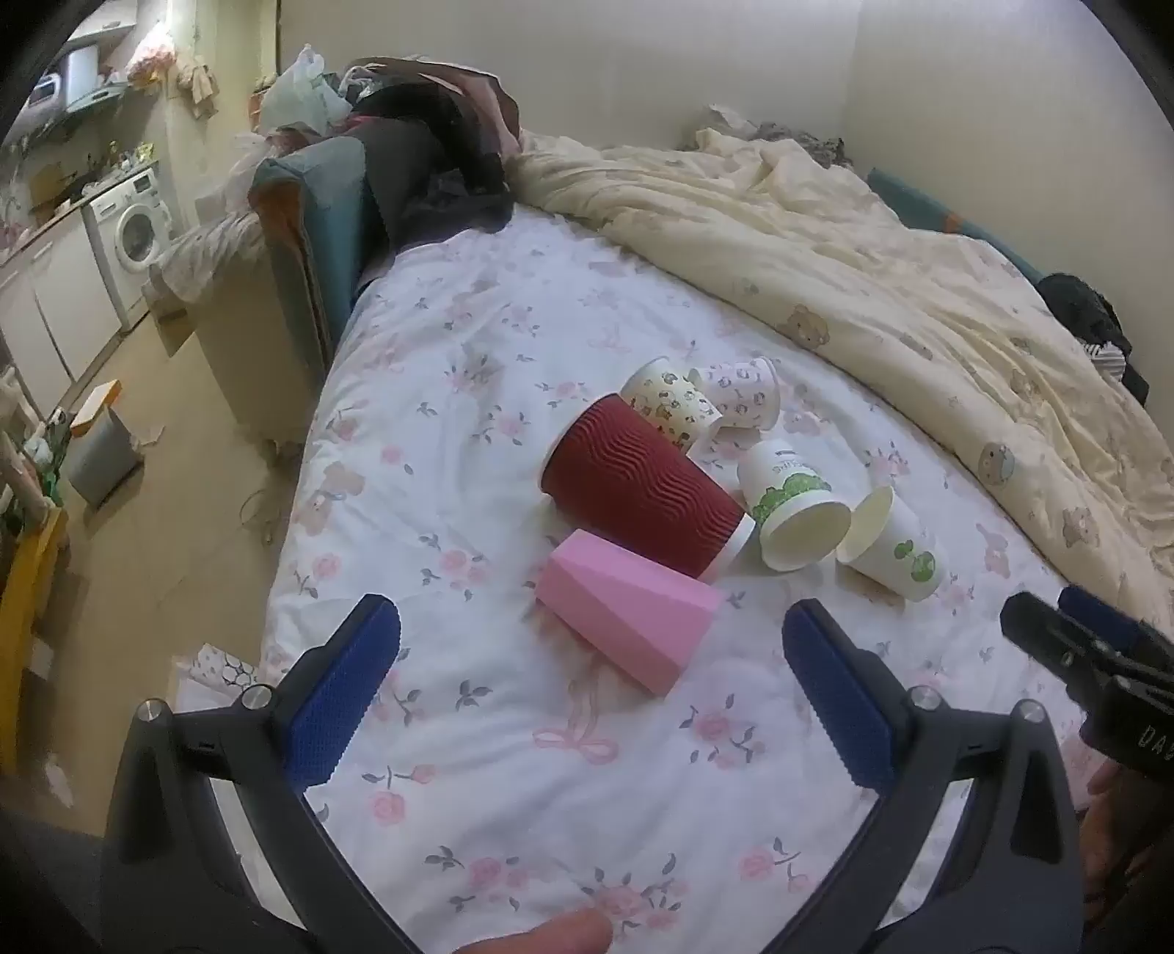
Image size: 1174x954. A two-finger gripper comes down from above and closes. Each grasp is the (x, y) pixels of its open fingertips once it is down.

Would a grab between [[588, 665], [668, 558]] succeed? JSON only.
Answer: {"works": true}

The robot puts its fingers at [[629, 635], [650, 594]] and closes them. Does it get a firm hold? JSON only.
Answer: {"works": false, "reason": "too_narrow"}

